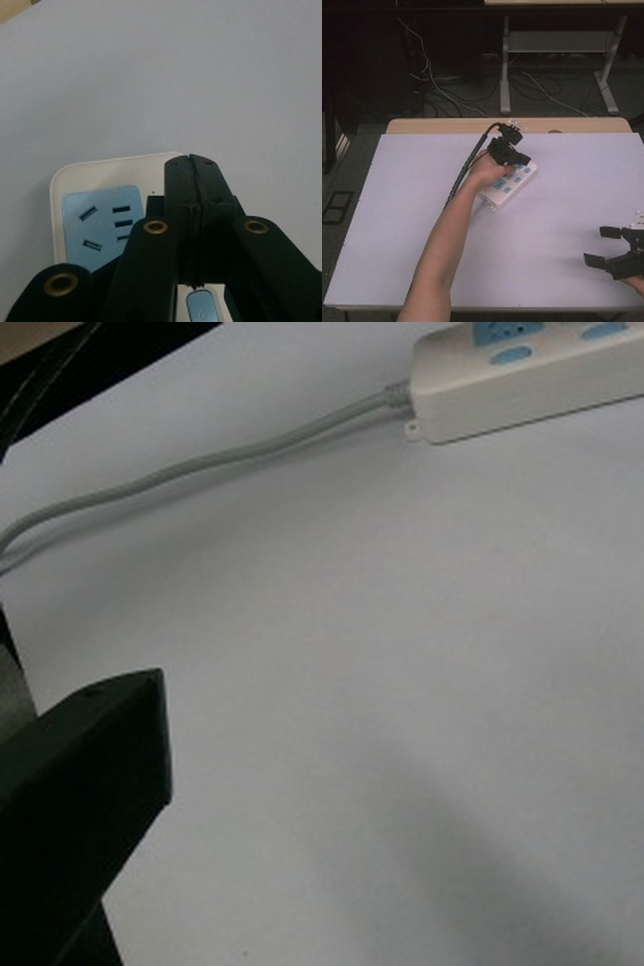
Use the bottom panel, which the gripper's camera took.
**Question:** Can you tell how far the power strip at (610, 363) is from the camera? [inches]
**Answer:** Around 9.5 in

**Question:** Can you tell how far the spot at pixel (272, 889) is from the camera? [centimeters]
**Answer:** Around 17.7 cm

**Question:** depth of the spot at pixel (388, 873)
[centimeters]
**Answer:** Around 16.5 cm

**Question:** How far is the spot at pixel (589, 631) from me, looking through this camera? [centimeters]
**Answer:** Around 18.5 cm

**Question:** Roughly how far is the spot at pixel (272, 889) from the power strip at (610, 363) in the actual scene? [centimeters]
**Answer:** Around 25.0 cm

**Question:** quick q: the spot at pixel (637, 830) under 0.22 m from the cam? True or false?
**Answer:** True

